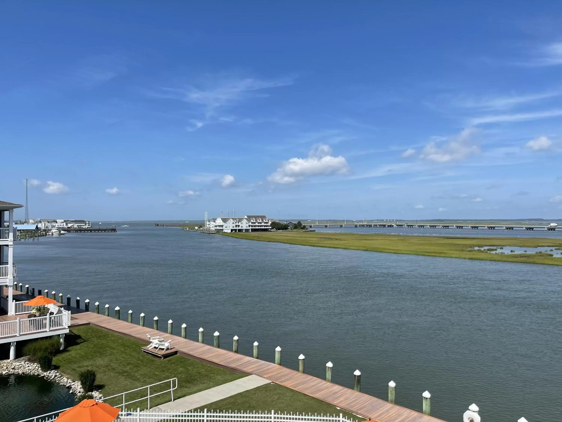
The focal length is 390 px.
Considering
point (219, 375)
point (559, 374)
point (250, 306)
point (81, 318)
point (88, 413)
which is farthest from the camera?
point (250, 306)

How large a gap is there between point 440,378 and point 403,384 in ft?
8.55

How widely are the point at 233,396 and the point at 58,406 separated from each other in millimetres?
8865

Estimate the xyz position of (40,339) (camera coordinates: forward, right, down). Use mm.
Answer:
(24797, -15341, 8187)

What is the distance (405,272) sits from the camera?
63.9 metres

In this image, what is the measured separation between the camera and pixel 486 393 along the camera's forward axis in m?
21.6

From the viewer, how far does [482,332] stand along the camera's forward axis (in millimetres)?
32188

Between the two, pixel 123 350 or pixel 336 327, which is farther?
pixel 336 327

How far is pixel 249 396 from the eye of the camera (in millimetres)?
17688

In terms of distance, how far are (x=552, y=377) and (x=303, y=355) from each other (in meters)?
15.1

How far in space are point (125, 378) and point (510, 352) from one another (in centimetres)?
2568

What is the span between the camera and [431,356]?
1059 inches

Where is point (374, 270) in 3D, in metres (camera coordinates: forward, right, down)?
(66.25, 15.94, 10.16)

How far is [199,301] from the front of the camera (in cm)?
4266

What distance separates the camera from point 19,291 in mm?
45031

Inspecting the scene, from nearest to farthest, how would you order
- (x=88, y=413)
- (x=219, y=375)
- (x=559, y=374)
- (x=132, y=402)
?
(x=88, y=413) < (x=132, y=402) < (x=219, y=375) < (x=559, y=374)

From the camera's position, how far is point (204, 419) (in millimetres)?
14695

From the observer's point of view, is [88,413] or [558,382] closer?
[88,413]

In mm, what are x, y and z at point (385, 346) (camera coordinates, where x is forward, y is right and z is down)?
(28828, 7741, 10004)

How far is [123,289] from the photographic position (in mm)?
49281

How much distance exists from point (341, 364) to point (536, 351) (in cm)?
1450

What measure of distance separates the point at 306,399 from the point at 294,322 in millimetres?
17172

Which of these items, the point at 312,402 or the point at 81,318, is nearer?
the point at 312,402
